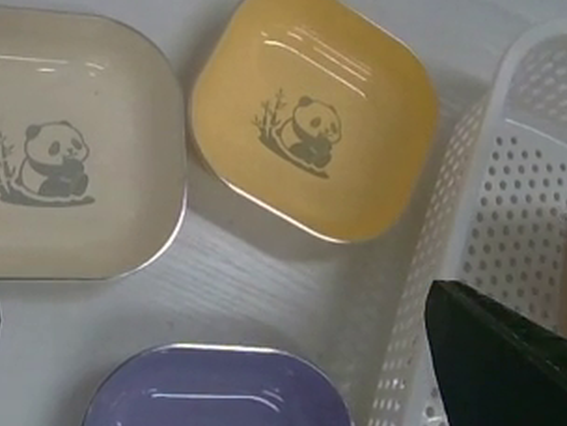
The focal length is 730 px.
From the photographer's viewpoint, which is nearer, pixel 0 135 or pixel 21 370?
pixel 21 370

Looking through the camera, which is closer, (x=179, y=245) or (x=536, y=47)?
(x=179, y=245)

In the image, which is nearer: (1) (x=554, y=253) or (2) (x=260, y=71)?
(2) (x=260, y=71)

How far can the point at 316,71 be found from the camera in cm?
46.6

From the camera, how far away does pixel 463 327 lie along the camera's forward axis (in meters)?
0.132

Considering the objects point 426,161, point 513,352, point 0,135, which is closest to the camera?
point 513,352

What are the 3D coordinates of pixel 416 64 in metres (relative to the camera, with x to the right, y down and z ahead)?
(0.082, -0.092, 0.458)

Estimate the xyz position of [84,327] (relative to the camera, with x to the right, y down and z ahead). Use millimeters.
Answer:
(-104, 60, 377)

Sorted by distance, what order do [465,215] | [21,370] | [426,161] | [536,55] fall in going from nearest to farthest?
[21,370] < [465,215] < [536,55] < [426,161]

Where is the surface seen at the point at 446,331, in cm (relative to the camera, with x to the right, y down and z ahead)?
(3.2, 2.3, 14.4)

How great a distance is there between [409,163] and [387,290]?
7.8 centimetres

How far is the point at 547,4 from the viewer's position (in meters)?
0.563

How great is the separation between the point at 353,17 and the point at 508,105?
5.06 inches

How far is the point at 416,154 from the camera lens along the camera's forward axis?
448 millimetres

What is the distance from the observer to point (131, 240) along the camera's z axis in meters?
0.395

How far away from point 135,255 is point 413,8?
26.6 cm

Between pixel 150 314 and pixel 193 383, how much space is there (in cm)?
4.4

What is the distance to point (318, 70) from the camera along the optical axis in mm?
467

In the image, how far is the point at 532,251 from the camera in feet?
1.619

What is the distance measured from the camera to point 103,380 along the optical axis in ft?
1.227

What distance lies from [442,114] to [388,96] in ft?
0.164

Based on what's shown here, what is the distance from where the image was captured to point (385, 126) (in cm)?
47.1

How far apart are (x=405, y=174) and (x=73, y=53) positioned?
0.207 m
